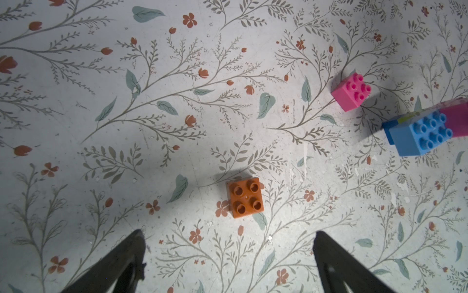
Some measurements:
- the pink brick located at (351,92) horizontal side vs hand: right
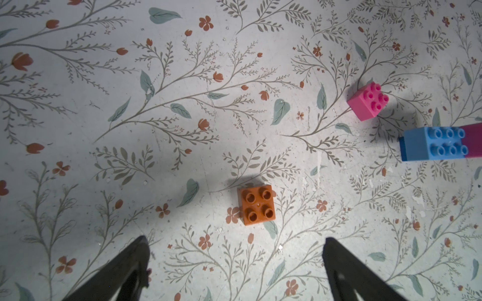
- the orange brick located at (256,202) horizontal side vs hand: right
